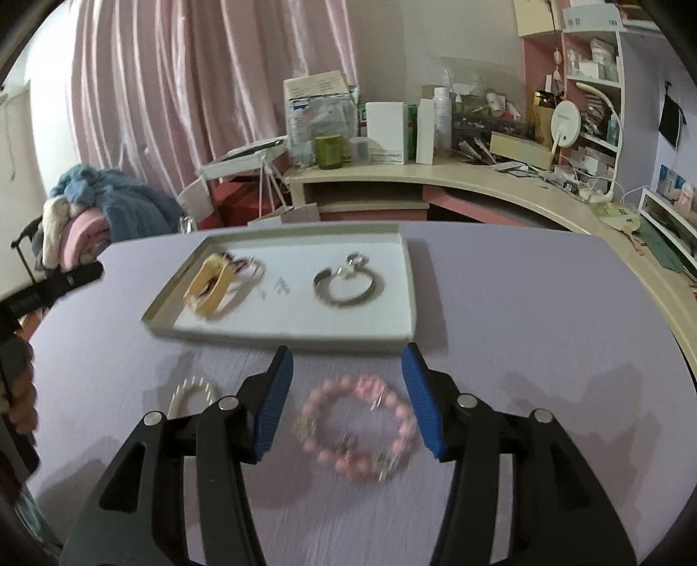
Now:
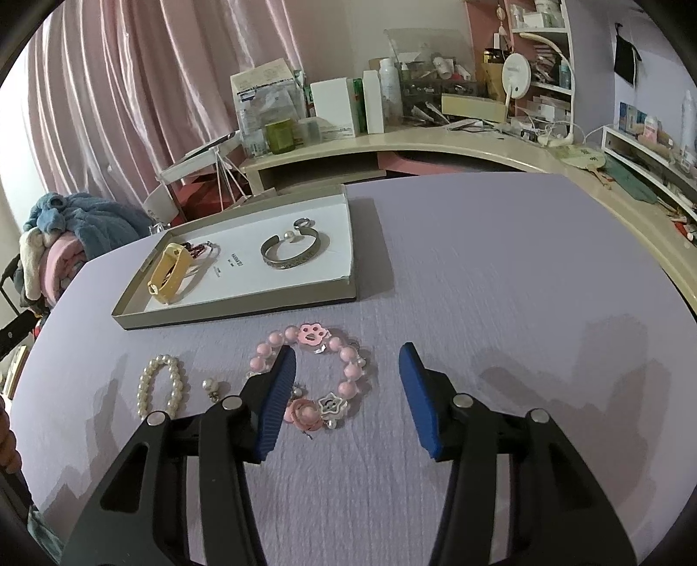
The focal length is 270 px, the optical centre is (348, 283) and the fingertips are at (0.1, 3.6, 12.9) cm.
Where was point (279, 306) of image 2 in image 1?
[331, 349]
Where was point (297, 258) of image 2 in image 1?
[351, 299]
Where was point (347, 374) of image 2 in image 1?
[401, 434]
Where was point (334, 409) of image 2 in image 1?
[384, 463]
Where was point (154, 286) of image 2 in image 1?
[192, 298]
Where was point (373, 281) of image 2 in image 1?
[428, 338]
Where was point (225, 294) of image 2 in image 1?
[270, 323]
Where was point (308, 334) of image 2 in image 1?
[365, 388]
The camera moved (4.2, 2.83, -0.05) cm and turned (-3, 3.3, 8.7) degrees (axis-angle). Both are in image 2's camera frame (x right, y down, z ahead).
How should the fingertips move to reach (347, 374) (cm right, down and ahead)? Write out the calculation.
Same point in image 1: (401, 434)
Lens distortion: too large to triangulate
Depth by eye ≈ 16.8 cm
Right of the camera ≈ 0.0 cm
Down from the camera ≈ 5.9 cm
From the fingertips = (right, down, depth) − fingertips = (0.0, 5.9, 16.8) − (0.1, 3.6, 12.9) = (-0.1, 2.3, 3.9) cm
Is that point where the fingertips would close? no
